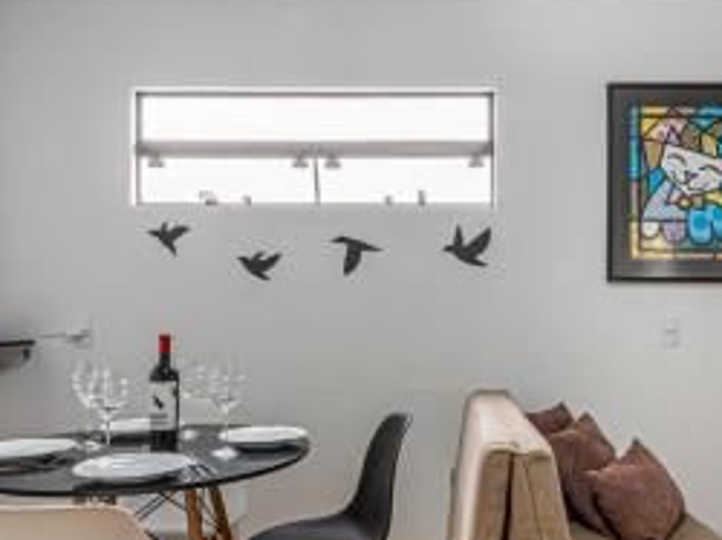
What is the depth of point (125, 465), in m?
2.305
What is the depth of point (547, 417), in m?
3.277
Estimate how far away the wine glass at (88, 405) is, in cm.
275.2
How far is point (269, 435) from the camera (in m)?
2.779
